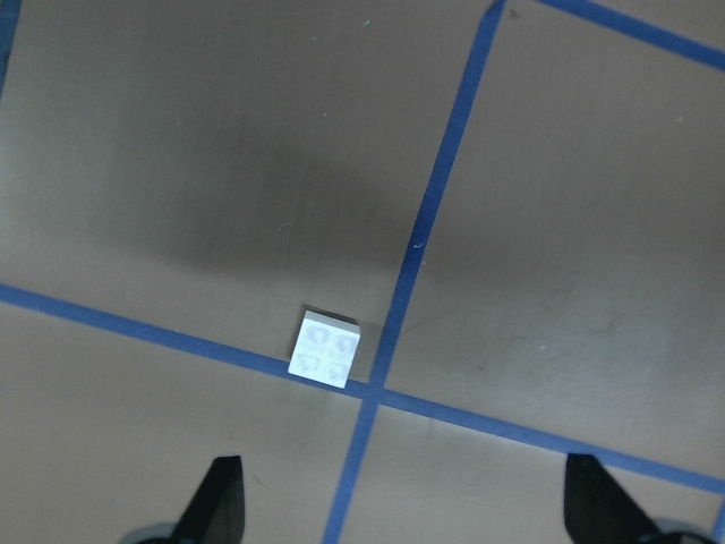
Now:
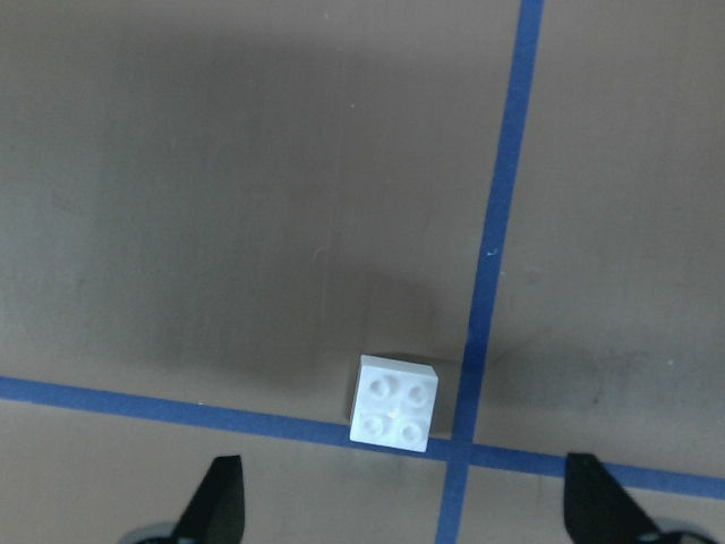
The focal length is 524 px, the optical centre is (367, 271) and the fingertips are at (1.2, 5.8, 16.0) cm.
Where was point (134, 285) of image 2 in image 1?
[134, 231]
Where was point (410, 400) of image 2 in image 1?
[336, 348]
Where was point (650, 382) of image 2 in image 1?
[525, 360]
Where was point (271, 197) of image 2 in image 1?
[251, 178]
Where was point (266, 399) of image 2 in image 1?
[228, 334]
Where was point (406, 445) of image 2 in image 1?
[329, 382]
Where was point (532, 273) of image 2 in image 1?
[447, 266]
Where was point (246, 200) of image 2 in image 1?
[231, 177]
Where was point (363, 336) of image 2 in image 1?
[309, 295]
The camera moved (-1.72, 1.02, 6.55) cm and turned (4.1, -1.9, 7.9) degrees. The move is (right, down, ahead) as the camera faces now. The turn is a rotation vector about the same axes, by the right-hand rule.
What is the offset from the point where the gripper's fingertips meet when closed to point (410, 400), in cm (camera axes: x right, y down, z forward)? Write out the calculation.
Match in image 1: (336, 348)
Lens distortion: small
Without the rotation = (336, 348) rotated by (-4.1, 1.9, -7.9) degrees = (367, 389)
Disparity in x = 367 - 410 = -43 px
Pixels from centre = 367 - 367 = 0 px
Depth = (focal length · move right - pixels from centre · move ahead) / disparity = (524 · (-1.72) - 0 · 6.55) / (-43) = (-901.28 - 0) / (-43) = -901.28 / (-43) = 21.0 cm
Right of the camera = (x - centre x) · depth / focal length = (410 - 367) · 21.0 / 524 = 1.7 cm
Down from the camera = (y - centre y) · depth / focal length = (400 - 271) · 21.0 / 524 = 5.2 cm
Offset = (right, down, depth) - fingertips = (1.7, 5.2, 21.0) - (1.2, 5.8, 16.0) = (0.5, -0.6, 5.0) cm
Between the fingers? no
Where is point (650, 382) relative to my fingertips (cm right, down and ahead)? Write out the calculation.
Match in image 1: (525, 360)
Lens distortion: small
Without the rotation = (525, 360) rotated by (-4.1, 1.9, -7.9) degrees = (560, 376)
Disparity in x = 560 - 650 = -90 px
Pixels from centre = 560 - 367 = 193 px
Depth = (focal length · move right - pixels from centre · move ahead) / disparity = (524 · (-1.72) - 193 · 6.55) / (-90) = (-901.28 - 1264.15) / (-90) = -2165.43 / (-90) = 24.1 cm
Right of the camera = (x - centre x) · depth / focal length = (650 - 367) · 24.1 / 524 = 13.0 cm
Down from the camera = (y - centre y) · depth / focal length = (382 - 271) · 24.1 / 524 = 5.1 cm
Offset = (right, down, depth) - fingertips = (13.0, 5.1, 24.1) - (1.2, 5.8, 16.0) = (11.8, -0.7, 8.1) cm
Between the fingers? no
